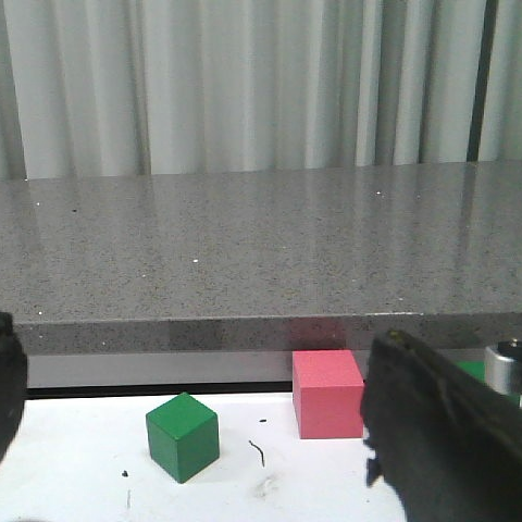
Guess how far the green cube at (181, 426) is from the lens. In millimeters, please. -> About 472 millimeters from the camera.
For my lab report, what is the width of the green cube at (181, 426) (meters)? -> I'd estimate 0.073 meters.
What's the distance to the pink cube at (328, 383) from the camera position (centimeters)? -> Looks like 50.1 centimeters.
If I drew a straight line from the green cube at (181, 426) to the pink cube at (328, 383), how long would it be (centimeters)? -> 14.3 centimeters or so.
